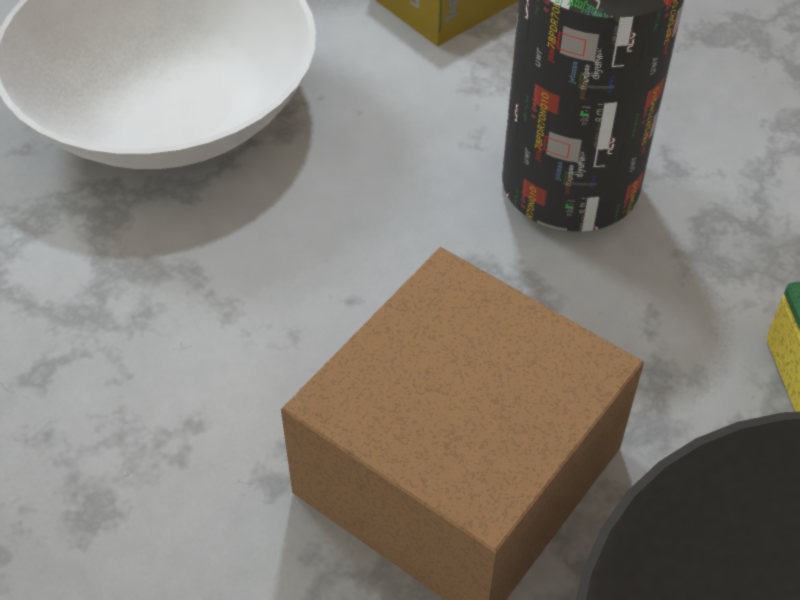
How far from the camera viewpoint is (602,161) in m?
0.505

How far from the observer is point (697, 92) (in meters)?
0.605

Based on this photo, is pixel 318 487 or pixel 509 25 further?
pixel 509 25

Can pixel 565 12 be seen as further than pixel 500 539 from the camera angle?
Yes

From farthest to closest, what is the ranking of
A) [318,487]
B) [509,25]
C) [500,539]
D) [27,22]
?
1. [509,25]
2. [27,22]
3. [318,487]
4. [500,539]

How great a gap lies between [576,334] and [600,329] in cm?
8.0

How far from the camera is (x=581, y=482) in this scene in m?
0.443

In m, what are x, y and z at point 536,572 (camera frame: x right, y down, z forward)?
(0.050, 0.100, 0.442)

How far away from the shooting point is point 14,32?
0.573m

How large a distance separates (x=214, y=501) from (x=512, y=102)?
0.681 ft

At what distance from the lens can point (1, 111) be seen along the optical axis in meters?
0.596

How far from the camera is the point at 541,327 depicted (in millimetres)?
437

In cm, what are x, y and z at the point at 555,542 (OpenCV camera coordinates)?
(5.8, 9.1, 45.0)

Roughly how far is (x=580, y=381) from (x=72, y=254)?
0.802ft

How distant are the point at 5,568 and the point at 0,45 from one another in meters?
0.251

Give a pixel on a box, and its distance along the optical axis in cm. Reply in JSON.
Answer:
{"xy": [459, 428], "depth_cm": 41.0}

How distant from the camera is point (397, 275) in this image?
0.530 meters

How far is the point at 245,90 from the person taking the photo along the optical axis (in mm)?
598
